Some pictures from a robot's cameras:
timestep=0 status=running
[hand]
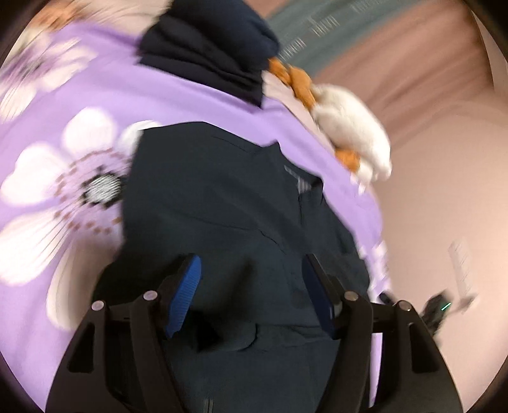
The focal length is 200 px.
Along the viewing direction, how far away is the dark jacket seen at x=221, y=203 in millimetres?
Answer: 224
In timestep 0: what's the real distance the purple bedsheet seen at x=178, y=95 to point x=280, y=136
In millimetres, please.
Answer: 258
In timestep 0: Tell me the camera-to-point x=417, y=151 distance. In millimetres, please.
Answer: 1009
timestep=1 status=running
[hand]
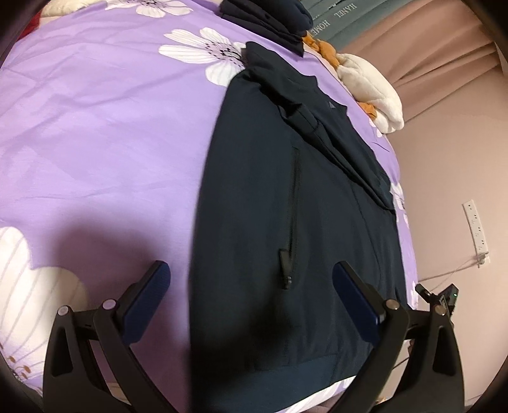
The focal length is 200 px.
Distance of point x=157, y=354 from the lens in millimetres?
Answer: 73
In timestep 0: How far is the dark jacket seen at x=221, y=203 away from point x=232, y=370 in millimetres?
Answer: 184
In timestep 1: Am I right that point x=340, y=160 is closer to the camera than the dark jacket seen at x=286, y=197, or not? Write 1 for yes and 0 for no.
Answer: 0
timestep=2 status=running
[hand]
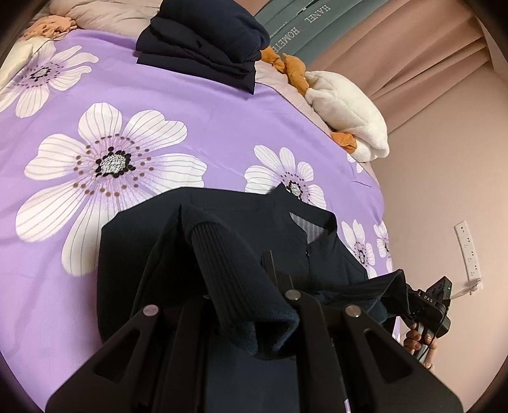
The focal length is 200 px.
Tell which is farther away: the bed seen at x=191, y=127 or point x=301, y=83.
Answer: point x=301, y=83
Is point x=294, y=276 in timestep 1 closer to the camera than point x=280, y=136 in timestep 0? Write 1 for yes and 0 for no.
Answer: 1
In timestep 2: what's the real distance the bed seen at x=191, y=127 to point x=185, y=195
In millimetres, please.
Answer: 135
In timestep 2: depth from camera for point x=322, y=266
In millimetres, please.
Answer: 309
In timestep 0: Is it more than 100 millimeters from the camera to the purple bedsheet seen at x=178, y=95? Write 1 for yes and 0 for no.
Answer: 1
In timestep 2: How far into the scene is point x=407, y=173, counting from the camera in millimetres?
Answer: 1001
